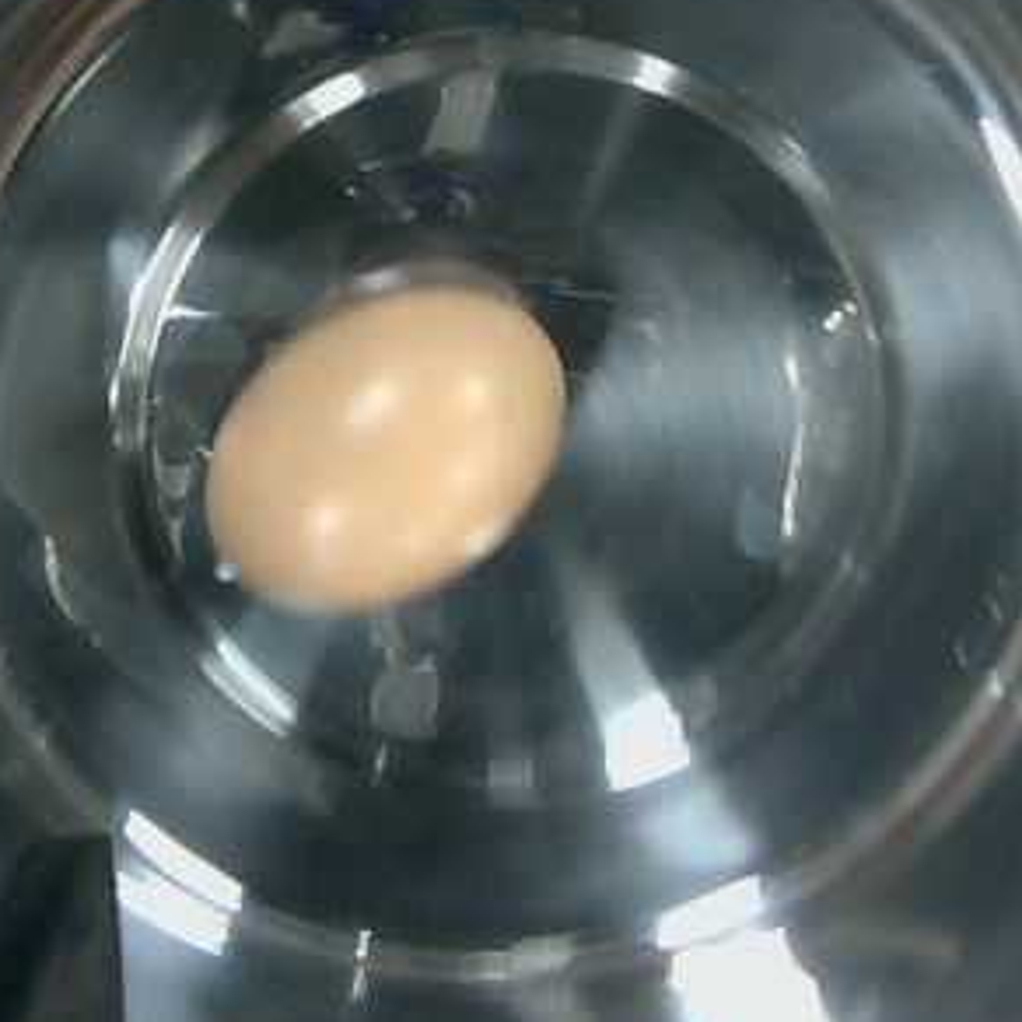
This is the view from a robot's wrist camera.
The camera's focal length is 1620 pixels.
Would you mind estimating how wide the tan egg is?
(a) 41 millimetres (b) 58 millimetres (c) 81 millimetres (d) 113 millimetres

b

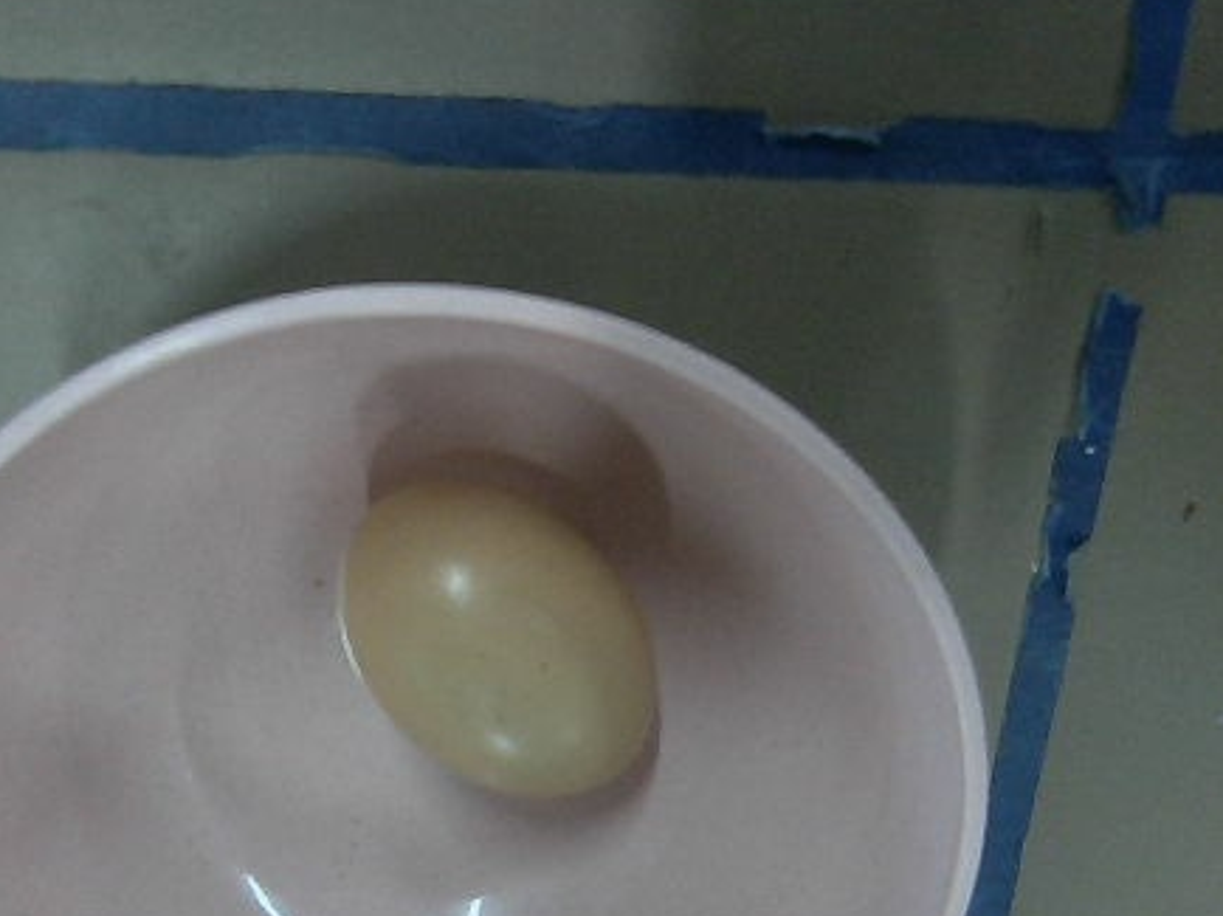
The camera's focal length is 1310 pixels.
Would you mind estimating how wide the egg is?
(a) 84 millimetres (b) 56 millimetres (c) 188 millimetres (d) 126 millimetres

b

